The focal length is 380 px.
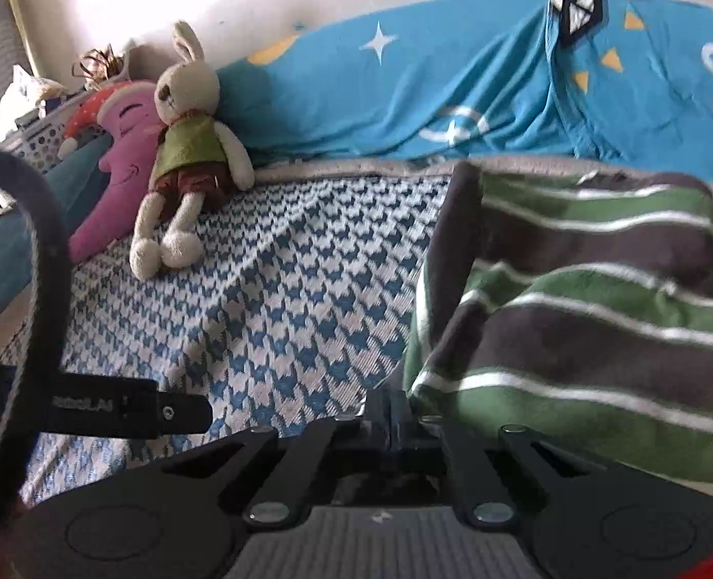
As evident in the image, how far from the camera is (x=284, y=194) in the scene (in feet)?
1.302

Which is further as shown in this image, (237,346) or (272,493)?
(237,346)

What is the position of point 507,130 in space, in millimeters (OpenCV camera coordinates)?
(129, -141, 295)

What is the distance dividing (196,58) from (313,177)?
0.946 ft

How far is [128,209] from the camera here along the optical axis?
0.468 metres

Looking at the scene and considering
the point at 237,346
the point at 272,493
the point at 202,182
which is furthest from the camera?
the point at 202,182

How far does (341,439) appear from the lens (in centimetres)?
9.1

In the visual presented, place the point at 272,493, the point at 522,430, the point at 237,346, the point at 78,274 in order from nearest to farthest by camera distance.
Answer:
the point at 272,493
the point at 522,430
the point at 237,346
the point at 78,274

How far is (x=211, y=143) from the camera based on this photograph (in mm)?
421

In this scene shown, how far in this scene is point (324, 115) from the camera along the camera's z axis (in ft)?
1.323

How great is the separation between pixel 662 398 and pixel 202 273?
35.2cm

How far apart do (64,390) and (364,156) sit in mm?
361

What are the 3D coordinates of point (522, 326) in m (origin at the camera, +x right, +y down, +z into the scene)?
(0.069, 0.015, 0.150)

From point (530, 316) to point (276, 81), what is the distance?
0.419 m

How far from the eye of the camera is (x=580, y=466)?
0.064 metres

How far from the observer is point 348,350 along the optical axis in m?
0.210

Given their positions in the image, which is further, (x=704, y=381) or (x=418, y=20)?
(x=418, y=20)

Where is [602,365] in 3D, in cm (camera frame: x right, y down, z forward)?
(10.0, 3.0, 13.1)

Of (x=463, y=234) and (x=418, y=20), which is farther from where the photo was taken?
(x=418, y=20)

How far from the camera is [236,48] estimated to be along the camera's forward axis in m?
0.508

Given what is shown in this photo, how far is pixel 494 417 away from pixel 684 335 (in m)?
0.103

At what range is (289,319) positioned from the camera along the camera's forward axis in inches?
9.69

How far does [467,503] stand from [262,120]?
49.5cm
